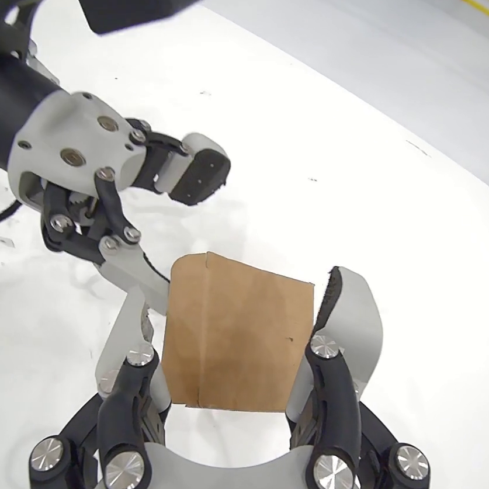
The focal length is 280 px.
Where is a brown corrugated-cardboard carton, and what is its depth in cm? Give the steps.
Pixel: (240, 325)
Opposite edges: (230, 409), (245, 265)
Size in the image = sqrt((245 - 230)^2 + (409 - 265)^2) = 145 px
Physical size: about 7.9 cm
Distance = focal length * physical size / size in the image = 280 * 7.9 / 145 = 15.3 cm
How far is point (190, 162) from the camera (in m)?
0.20
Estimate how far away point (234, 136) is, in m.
0.33
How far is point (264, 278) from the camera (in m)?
0.17
